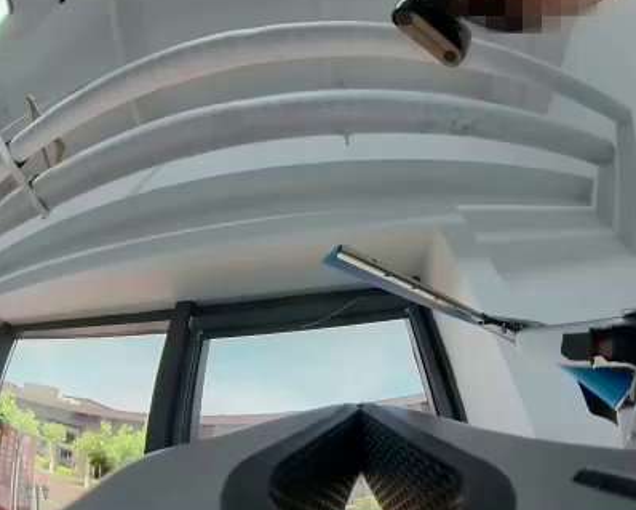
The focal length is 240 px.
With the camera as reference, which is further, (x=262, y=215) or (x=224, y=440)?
(x=262, y=215)

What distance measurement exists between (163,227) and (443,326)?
94.6 cm

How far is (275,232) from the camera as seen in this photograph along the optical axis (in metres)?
0.696

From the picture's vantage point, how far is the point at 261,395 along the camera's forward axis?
0.806m

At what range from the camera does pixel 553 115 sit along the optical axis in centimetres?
60.1

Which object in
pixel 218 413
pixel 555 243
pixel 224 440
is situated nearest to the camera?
pixel 224 440

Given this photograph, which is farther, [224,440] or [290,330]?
[290,330]

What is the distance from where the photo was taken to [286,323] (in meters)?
0.789

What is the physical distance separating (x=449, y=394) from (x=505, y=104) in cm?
96.8

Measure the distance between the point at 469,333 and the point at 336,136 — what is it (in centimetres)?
66.2

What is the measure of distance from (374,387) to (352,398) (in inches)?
3.66

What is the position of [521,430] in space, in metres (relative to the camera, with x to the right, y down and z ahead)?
(0.367, 0.314, 0.269)

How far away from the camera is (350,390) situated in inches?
30.83

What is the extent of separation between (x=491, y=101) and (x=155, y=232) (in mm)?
1177

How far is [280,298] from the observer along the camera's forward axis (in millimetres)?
884

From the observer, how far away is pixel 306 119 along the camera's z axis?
66.9 centimetres

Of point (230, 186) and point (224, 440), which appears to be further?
point (230, 186)

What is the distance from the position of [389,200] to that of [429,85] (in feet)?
1.256

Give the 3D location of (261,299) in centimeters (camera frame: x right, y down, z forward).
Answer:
(-21.4, 16.3, 89.3)

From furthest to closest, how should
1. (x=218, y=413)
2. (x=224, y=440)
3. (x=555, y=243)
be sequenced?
(x=218, y=413) > (x=555, y=243) > (x=224, y=440)

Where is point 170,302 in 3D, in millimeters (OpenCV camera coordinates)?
(-596, 173, 904)

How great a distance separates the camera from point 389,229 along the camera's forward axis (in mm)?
672

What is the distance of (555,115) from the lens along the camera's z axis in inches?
23.59
